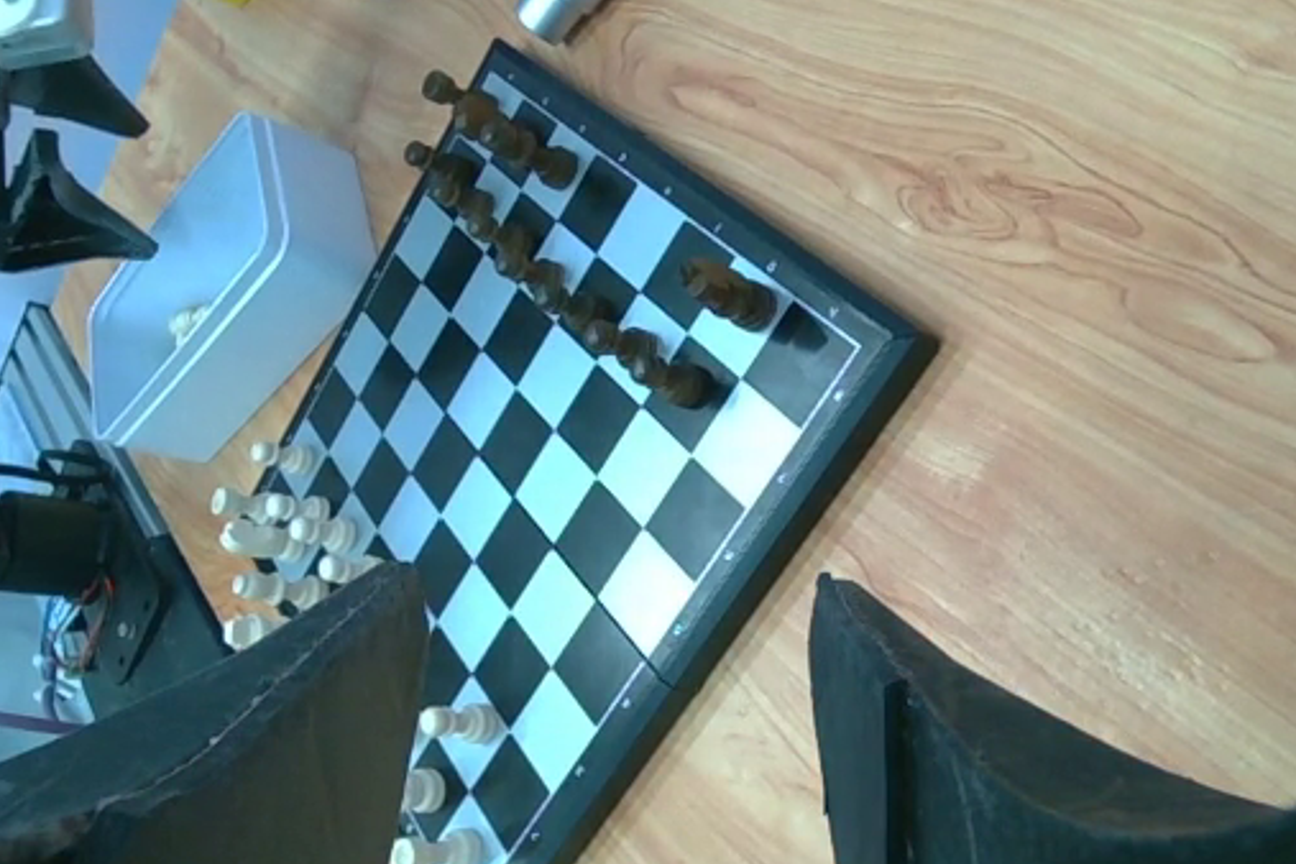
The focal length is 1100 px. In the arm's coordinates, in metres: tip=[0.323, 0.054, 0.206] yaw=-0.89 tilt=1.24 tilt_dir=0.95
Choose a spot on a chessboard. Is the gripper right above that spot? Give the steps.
Chessboard: pixel (596, 512)
Going straight down, the gripper lands at: (1084, 677)
Offset right in the image ≈ -0.167 m
Offset up in the image ≈ 0.067 m
Image right, in the arm's axes = (cos(yaw), sin(yaw)) = (cos(-0.89), sin(-0.89)) = (0.629, -0.777)
Image up, in the arm's axes = (-sin(yaw), cos(yaw)) = (0.777, 0.629)
Move = offset right × image right + offset up × image up = -0.167 × (0.629, -0.777) + 0.067 × (0.777, 0.629) = (-0.053, 0.172) m
Target = tip + move = (0.323, 0.054) + (-0.053, 0.172) = (0.270, 0.226) m
Length of the move = √((-0.053)² + 0.172²) = 0.180 m
Lined up (within 0.02 m)? 0.180 ≥ 0.02, so no
